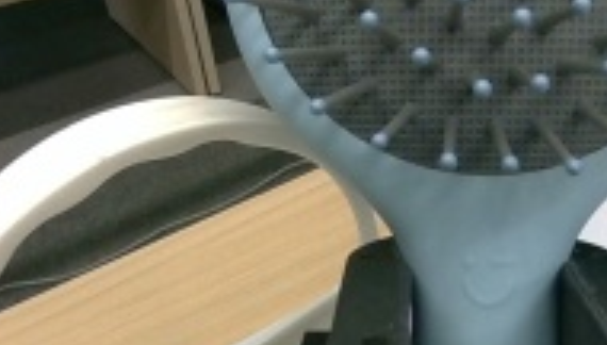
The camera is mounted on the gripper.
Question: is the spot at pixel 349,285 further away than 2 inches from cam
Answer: yep

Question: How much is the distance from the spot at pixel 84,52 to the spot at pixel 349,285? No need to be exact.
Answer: approx. 77 inches

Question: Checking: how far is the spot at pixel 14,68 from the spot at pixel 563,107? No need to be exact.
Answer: approx. 78 inches

